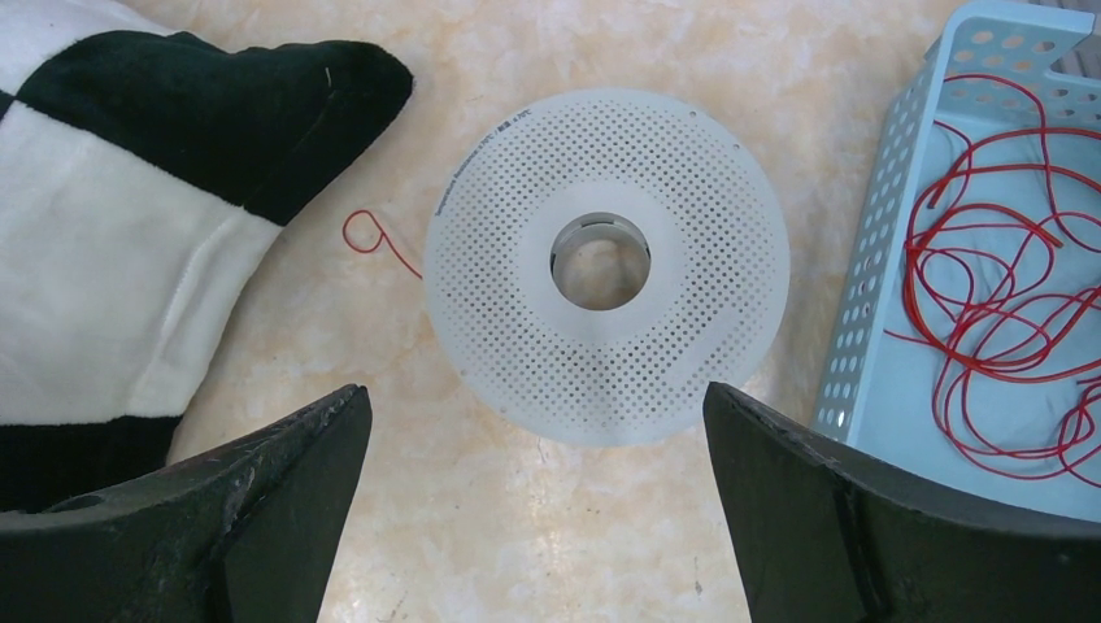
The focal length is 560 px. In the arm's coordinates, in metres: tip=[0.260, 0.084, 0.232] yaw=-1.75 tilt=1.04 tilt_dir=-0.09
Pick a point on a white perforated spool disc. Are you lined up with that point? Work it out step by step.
White perforated spool disc: pixel (593, 377)
Spot straight below the gripper: (581, 401)
Offset right in the image ≈ 0.007 m
Offset up in the image ≈ 0.012 m
Image right, in the arm's axes = (cos(yaw), sin(yaw)) = (cos(-1.75), sin(-1.75)) = (-0.178, -0.984)
Image up, in the arm's axes = (-sin(yaw), cos(yaw)) = (0.984, -0.178)
Move = offset right * image right + offset up * image up = 0.007 * (-0.178, -0.984) + 0.012 * (0.984, -0.178) = (0.011, -0.009) m
Goal = tip + move = (0.260, 0.084) + (0.011, -0.009) = (0.271, 0.075) m
Length of the move = sqrt(0.011^2 + (-0.009)^2) = 0.014 m
Lined up (within 0.02 m)? 0.014 < 0.02, so yes
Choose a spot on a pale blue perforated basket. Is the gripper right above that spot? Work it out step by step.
Pale blue perforated basket: pixel (1006, 38)
Spot straight below the gripper: (581, 401)
Offset right in the image ≈ 0.223 m
Offset up in the image ≈ 0.186 m
Image right, in the arm's axes = (cos(yaw), sin(yaw)) = (cos(-1.75), sin(-1.75)) = (-0.178, -0.984)
Image up, in the arm's axes = (-sin(yaw), cos(yaw)) = (0.984, -0.178)
Move = offset right * image right + offset up * image up = 0.223 * (-0.178, -0.984) + 0.186 * (0.984, -0.178) = (0.143, -0.253) m
Goal = tip + move = (0.260, 0.084) + (0.143, -0.253) = (0.403, -0.169) m
Length of the move = sqrt(0.143^2 + (-0.253)^2) = 0.291 m
Lined up (within 0.02 m)? 0.291 >= 0.02, so no
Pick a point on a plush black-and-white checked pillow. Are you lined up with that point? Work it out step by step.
Plush black-and-white checked pillow: pixel (173, 139)
Spot straight below the gripper: (581, 401)
Offset right in the image ≈ -0.200 m
Offset up in the image ≈ 0.129 m
Image right, in the arm's axes = (cos(yaw), sin(yaw)) = (cos(-1.75), sin(-1.75)) = (-0.178, -0.984)
Image up, in the arm's axes = (-sin(yaw), cos(yaw)) = (0.984, -0.178)
Move = offset right * image right + offset up * image up = -0.200 * (-0.178, -0.984) + 0.129 * (0.984, -0.178) = (0.163, 0.174) m
Goal = tip + move = (0.260, 0.084) + (0.163, 0.174) = (0.423, 0.258) m
Length of the move = sqrt(0.163^2 + 0.174^2) = 0.238 m
Lined up (within 0.02 m)? 0.238 >= 0.02, so no
